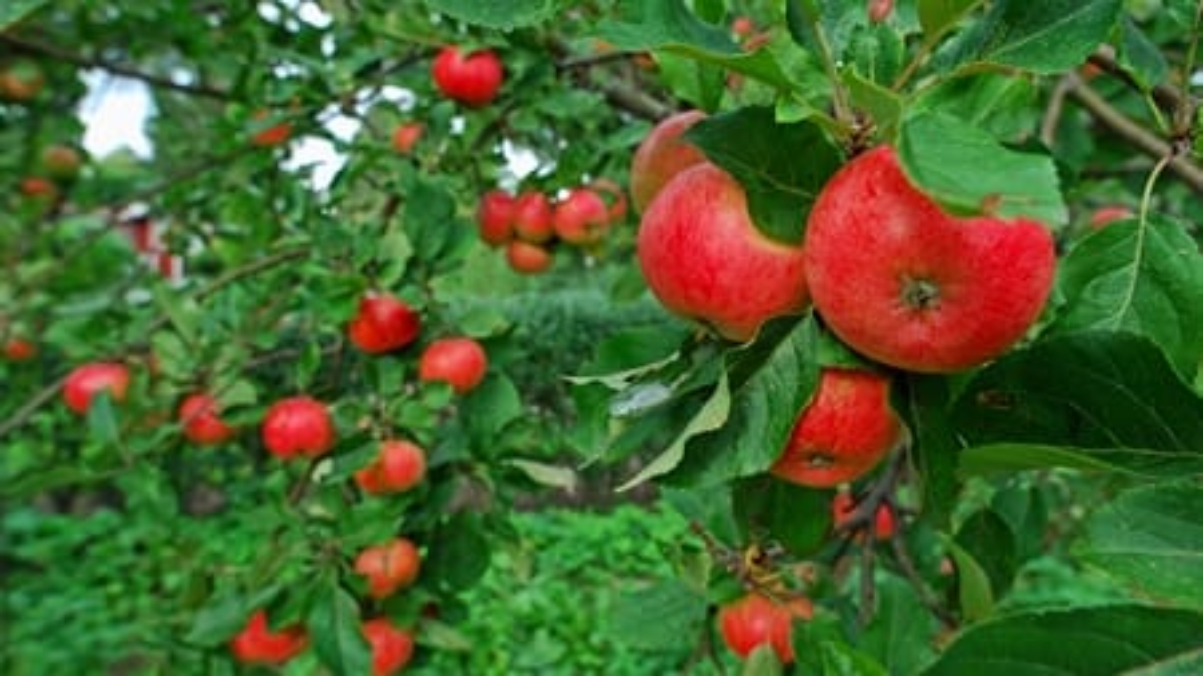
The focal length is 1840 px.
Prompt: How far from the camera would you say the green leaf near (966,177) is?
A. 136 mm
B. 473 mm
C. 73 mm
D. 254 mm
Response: B. 473 mm

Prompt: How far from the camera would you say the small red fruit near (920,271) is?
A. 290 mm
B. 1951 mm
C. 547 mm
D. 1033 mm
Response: C. 547 mm

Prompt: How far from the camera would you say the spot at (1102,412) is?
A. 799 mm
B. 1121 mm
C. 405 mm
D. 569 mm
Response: D. 569 mm

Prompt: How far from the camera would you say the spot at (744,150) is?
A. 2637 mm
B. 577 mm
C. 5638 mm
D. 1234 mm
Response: B. 577 mm

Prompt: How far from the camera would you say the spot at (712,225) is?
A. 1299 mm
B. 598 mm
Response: B. 598 mm

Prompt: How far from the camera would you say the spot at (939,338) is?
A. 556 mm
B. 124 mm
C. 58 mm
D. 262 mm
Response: A. 556 mm

